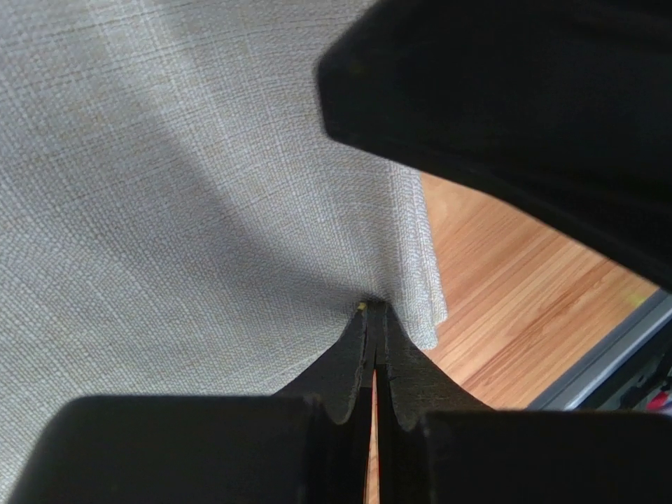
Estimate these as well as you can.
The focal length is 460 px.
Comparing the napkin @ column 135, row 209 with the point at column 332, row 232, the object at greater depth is the point at column 332, row 232.
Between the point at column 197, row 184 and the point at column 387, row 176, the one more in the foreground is the point at column 197, row 184.
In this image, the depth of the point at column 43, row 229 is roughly 3.9 inches.
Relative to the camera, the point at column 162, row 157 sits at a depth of 4.0 inches.
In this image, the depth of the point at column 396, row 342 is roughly 4.2 inches.
